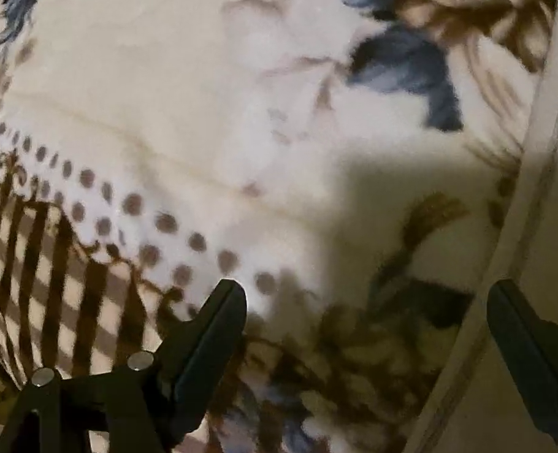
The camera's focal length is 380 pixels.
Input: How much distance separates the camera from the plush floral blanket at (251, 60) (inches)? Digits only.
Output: 6.7
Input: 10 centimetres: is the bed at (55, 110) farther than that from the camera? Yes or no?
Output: Yes.
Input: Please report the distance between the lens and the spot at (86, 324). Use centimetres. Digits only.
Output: 18.3
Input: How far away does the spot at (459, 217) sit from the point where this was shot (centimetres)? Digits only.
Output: 14.0
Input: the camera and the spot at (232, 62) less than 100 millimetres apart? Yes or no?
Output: No.
